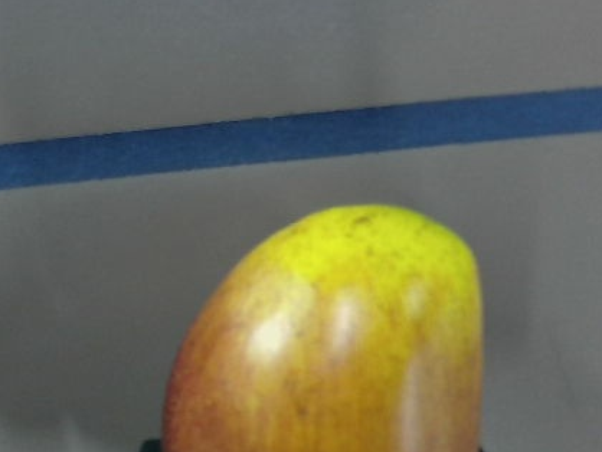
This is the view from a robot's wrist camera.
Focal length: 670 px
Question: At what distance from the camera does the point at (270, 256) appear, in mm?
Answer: 130

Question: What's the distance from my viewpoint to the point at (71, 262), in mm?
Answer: 156

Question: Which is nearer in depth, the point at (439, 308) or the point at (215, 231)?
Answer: point at (439, 308)

